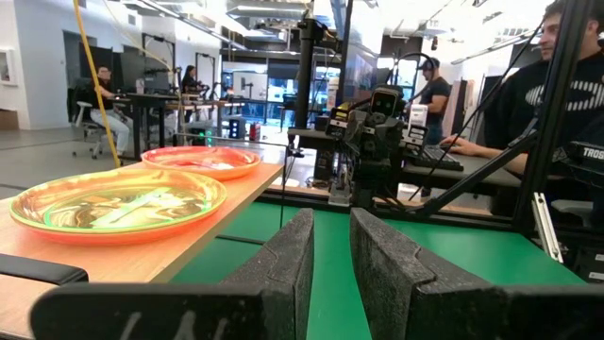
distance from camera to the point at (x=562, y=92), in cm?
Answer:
60.6 centimetres.
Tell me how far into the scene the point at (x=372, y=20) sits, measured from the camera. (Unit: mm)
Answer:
1237 millimetres.
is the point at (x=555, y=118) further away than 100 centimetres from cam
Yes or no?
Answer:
No.
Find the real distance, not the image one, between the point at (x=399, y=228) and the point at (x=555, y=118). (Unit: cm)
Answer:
38.7 centimetres.
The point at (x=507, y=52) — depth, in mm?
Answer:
4514 millimetres.
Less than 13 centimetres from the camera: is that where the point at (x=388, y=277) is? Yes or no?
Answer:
Yes.
